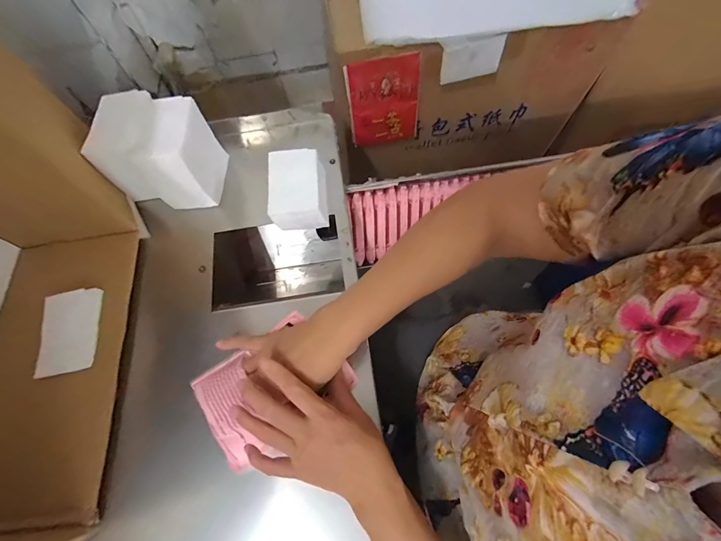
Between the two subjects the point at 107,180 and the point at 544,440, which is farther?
the point at 107,180

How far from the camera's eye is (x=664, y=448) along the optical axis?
162mm

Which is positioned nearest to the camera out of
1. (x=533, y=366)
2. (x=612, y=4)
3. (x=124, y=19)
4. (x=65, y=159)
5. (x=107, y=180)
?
(x=533, y=366)

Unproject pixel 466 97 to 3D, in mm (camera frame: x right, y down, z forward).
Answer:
(204, -331, 642)

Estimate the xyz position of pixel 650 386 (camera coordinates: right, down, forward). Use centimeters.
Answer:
(14.4, 5.8, 16.6)

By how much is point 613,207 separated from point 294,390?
297mm

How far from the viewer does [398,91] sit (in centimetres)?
58.0

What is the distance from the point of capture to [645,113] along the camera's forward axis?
1096 millimetres

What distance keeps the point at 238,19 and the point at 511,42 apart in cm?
63.0

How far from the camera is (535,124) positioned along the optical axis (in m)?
0.708

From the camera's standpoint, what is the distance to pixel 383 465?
0.313 meters

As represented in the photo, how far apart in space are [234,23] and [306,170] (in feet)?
2.001

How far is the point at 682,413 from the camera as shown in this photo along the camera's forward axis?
5.98 inches

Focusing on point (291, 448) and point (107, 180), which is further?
point (107, 180)

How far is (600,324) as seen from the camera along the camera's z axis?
0.209 meters

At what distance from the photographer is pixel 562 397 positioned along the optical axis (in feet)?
0.703

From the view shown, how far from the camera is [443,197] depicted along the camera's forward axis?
1.792 feet

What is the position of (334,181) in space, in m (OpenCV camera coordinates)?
(-0.039, -0.135, 0.509)

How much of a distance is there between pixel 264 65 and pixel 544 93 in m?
0.698

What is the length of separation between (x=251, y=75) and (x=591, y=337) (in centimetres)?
101.5

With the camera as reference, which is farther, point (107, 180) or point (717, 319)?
point (107, 180)

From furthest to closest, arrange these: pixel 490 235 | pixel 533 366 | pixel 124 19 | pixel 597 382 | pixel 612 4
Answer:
pixel 124 19
pixel 612 4
pixel 490 235
pixel 533 366
pixel 597 382

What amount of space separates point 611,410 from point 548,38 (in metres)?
0.584
